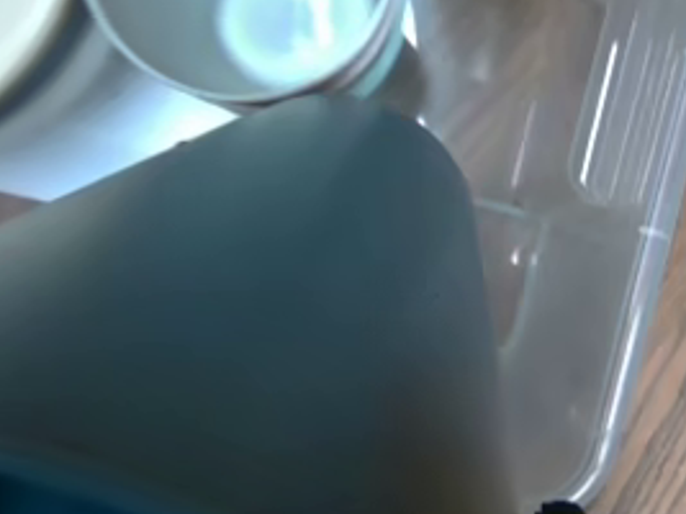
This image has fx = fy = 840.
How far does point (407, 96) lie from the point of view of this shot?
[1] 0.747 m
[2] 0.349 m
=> [2]
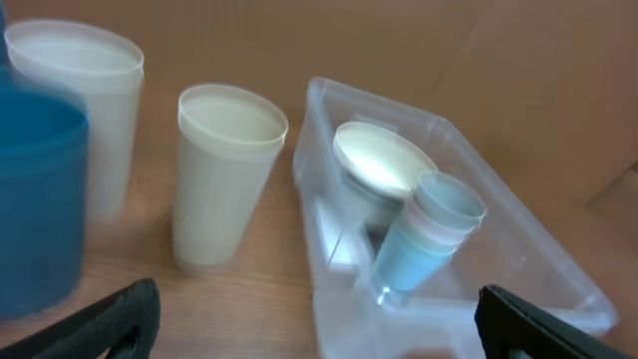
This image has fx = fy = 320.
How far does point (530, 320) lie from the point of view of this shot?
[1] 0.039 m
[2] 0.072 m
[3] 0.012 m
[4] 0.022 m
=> [2]
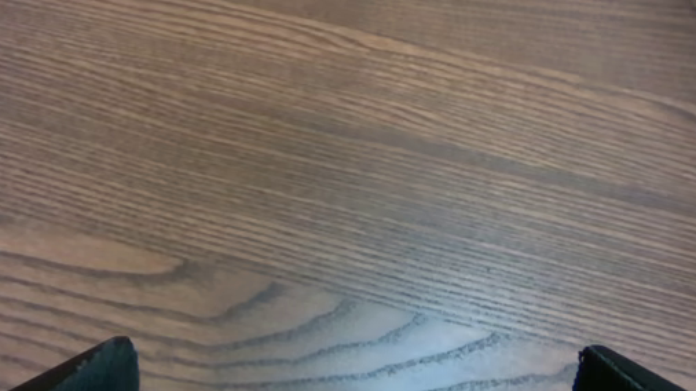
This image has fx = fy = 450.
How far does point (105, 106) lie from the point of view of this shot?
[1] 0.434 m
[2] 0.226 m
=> [2]
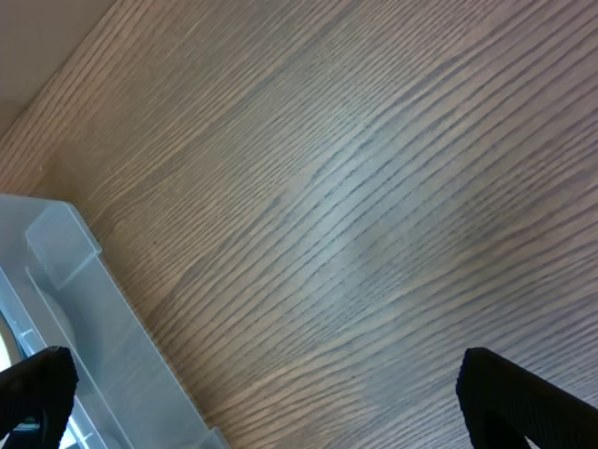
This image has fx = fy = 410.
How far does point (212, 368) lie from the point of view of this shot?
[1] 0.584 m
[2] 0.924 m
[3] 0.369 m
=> [3]
